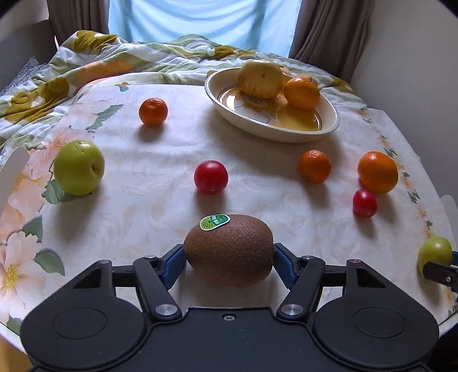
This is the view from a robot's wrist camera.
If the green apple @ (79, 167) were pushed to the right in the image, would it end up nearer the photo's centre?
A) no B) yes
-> B
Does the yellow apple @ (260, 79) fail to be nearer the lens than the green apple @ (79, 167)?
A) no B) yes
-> B
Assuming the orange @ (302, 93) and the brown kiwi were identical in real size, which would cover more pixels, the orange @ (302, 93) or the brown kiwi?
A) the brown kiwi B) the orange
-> A
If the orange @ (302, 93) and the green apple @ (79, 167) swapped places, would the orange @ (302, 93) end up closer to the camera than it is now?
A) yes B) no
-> A
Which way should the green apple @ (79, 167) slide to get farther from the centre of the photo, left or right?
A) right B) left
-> B
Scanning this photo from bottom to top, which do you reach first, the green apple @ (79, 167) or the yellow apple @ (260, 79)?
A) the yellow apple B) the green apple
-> B
